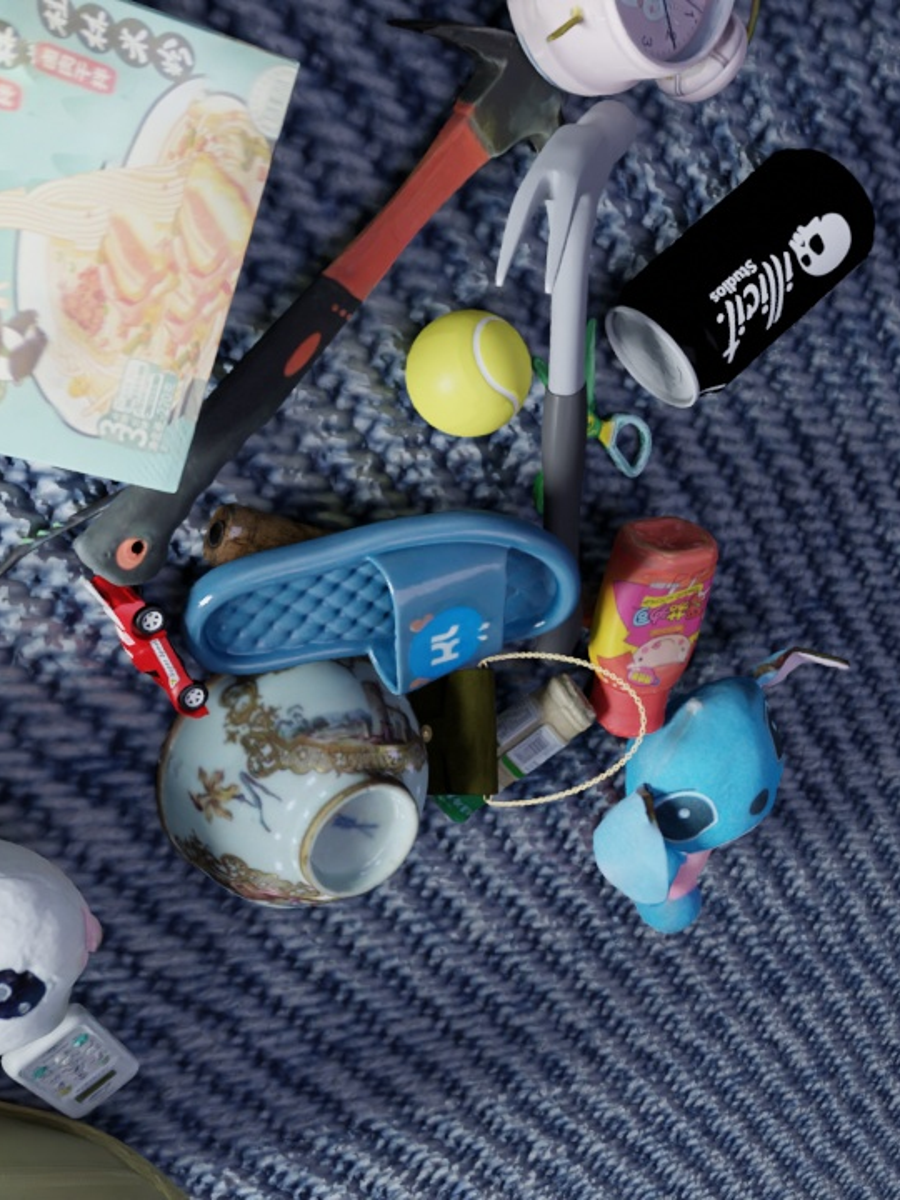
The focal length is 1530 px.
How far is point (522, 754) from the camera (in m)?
0.91
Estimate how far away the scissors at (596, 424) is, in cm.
89.2
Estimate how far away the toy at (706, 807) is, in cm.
101.8
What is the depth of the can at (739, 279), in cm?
86.0
